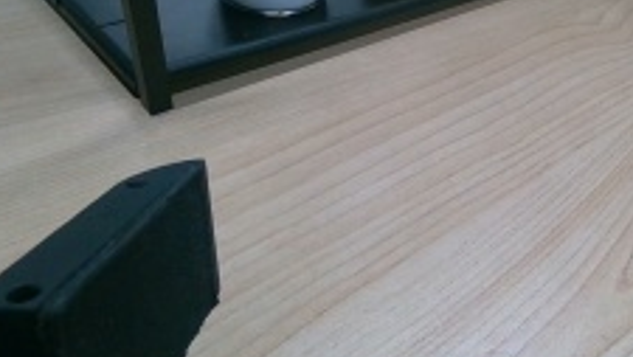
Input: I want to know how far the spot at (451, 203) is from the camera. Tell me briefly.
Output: The z-distance from the camera to the spot at (451, 203) is 9.5 inches.
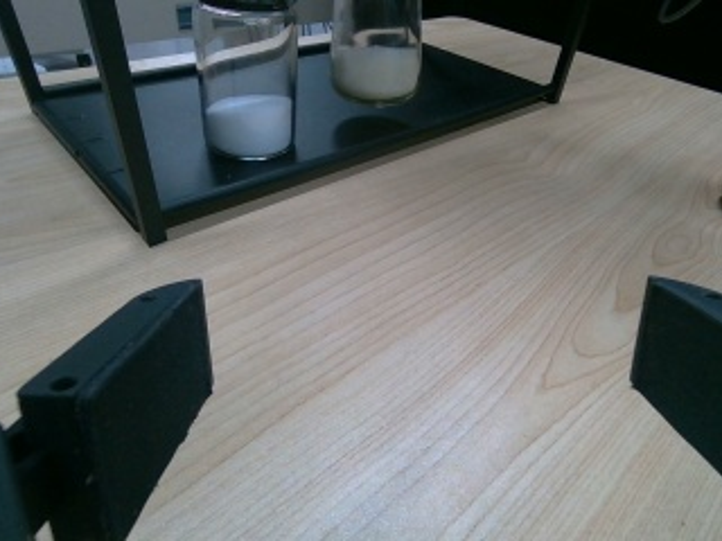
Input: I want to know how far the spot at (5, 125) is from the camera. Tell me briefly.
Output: The z-distance from the camera to the spot at (5, 125) is 14.1 inches.
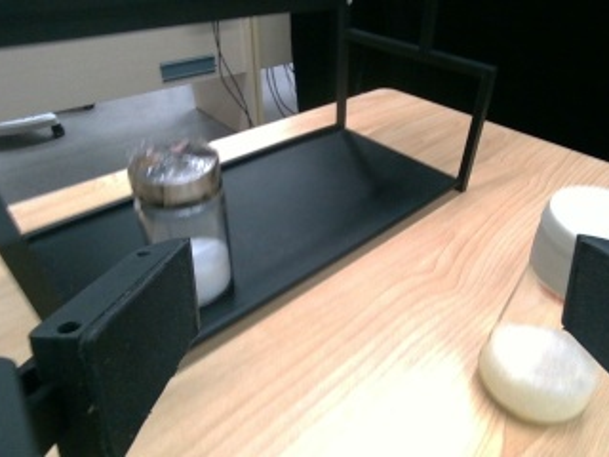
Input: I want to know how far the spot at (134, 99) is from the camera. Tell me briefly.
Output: The z-distance from the camera to the spot at (134, 99) is 100.2 inches.
